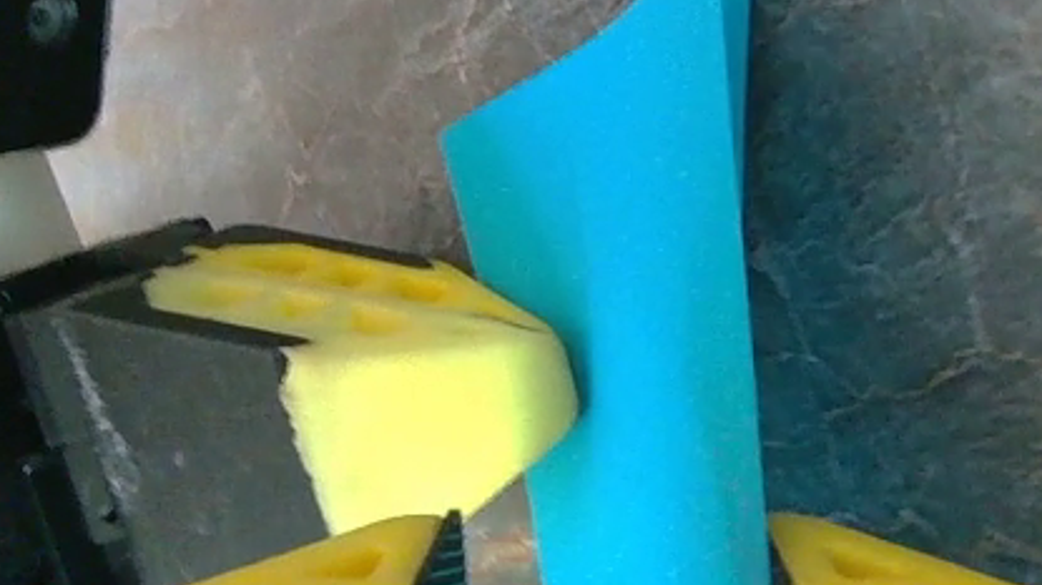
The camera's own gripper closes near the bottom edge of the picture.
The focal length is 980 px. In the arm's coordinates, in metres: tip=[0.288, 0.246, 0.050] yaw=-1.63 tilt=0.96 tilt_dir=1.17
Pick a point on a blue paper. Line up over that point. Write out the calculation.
Blue paper: pixel (601, 174)
Spot straight below the gripper: (840, 465)
Gap right in the picture ~ -0.034 m
Gap up in the picture ~ 0.031 m
Picture right, in the arm's axes = (cos(yaw), sin(yaw)) = (cos(-1.63), sin(-1.63)) = (-0.059, -0.998)
Picture up, in the arm's axes = (-sin(yaw), cos(yaw)) = (0.998, -0.059)
Move = gap right * picture right + gap up * picture up = -0.034 * (-0.059, -0.998) + 0.031 * (0.998, -0.059) = (0.033, 0.032) m
Goal = tip + move = (0.288, 0.246) + (0.033, 0.032) = (0.321, 0.278) m
Length of the move = sqrt(0.033**2 + 0.032**2) = 0.046 m
Already lined up (within 0.02 m)? 0.046 >= 0.02, so no
